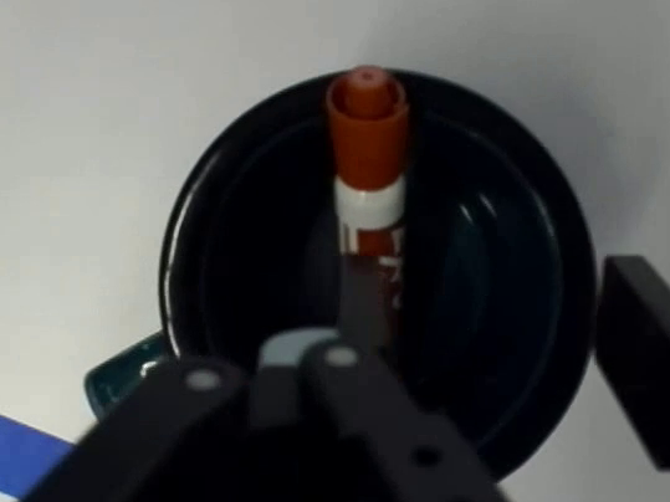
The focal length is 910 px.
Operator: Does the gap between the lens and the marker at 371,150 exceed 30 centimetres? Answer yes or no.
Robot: No.
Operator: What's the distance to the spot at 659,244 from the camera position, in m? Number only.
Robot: 0.309
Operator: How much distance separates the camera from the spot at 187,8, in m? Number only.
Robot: 0.307
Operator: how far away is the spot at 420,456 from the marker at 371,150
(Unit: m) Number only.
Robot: 0.101
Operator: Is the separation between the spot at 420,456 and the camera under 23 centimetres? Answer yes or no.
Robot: Yes.
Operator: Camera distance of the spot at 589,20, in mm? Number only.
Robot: 307
